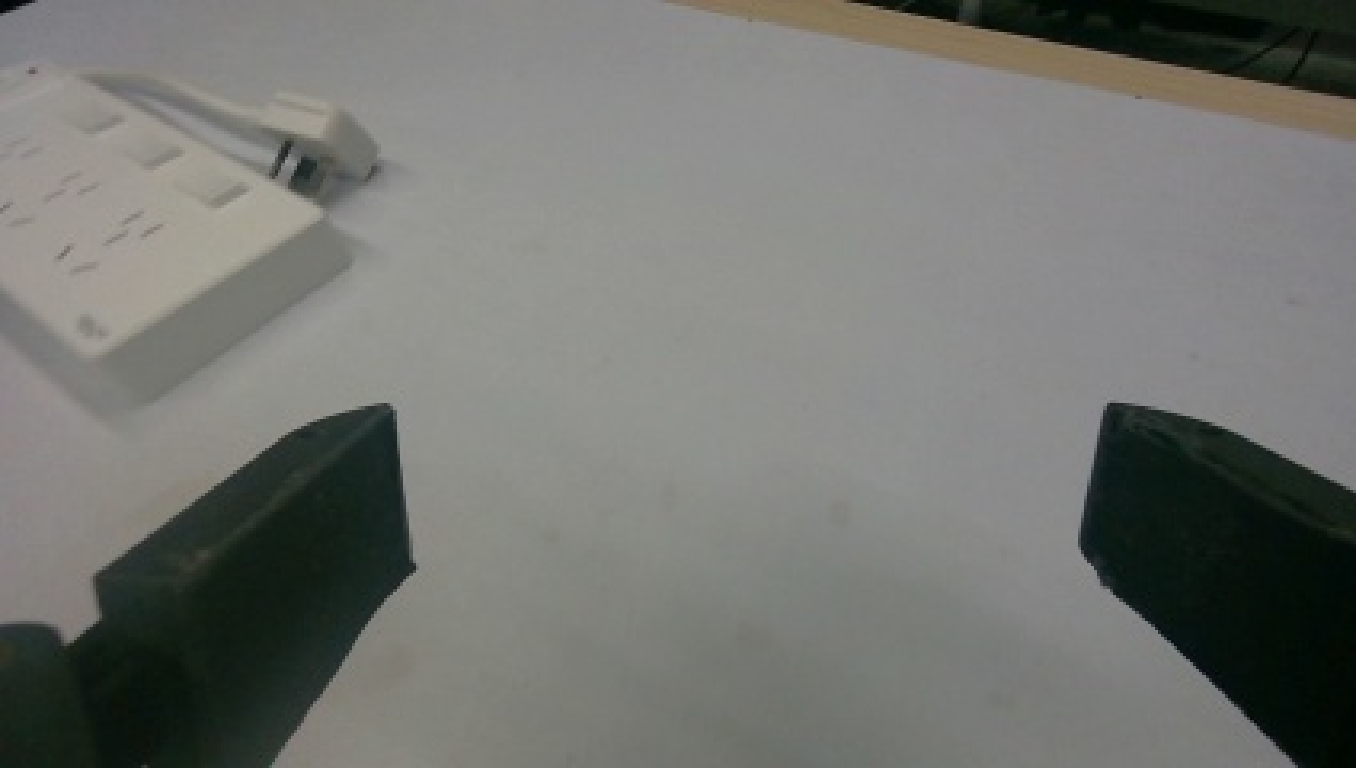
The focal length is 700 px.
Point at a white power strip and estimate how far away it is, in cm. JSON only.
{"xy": [161, 248], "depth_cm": 23.8}
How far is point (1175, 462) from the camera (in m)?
0.075
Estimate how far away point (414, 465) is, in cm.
20.7
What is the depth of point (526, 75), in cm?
37.9
